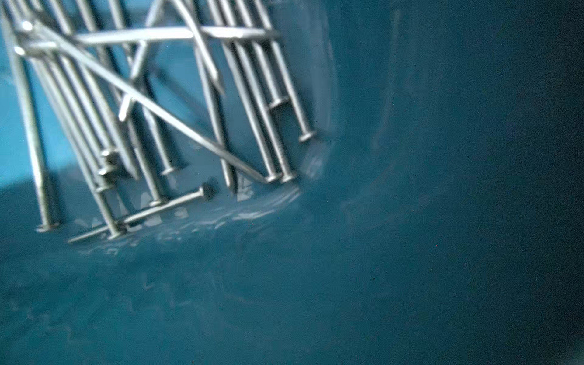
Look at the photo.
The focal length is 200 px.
the spot at (x=93, y=50) depth: 66 millimetres
direct distance the spot at (x=93, y=50)–the spot at (x=195, y=191): 52 millimetres
line length the spot at (x=251, y=160) to the spot at (x=274, y=75): 27 millimetres
the spot at (x=274, y=75) camera depth: 65 millimetres
the spot at (x=231, y=193) to the spot at (x=124, y=108) dist: 44 millimetres
